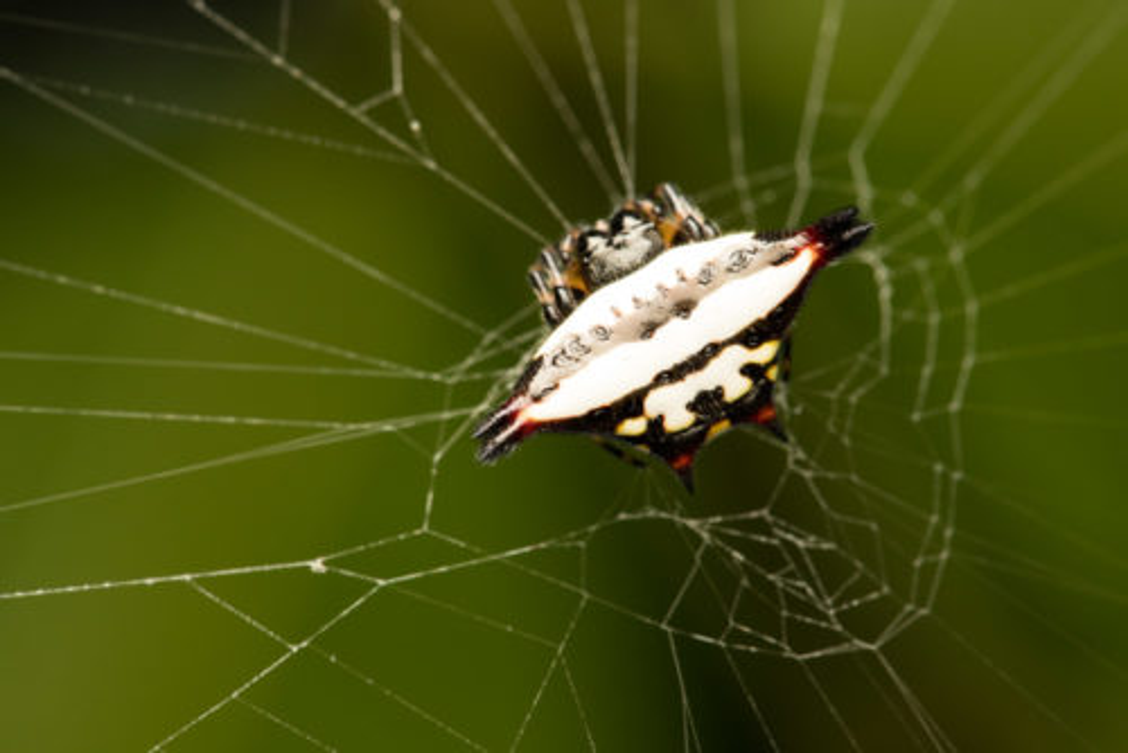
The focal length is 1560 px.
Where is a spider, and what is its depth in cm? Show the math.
Pixel: (664, 328)
Edges: (474, 436), (867, 224)
Apparent span = sqrt((867 - 474)^2 + (436 - 224)^2) = 447 px
Real span ≈ 1.1 cm
Distance = focal length * real span / apparent span = 1560 * 1.1 / 447 = 3.8 cm
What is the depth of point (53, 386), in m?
0.042
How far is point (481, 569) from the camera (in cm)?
4.1
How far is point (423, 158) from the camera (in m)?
0.047
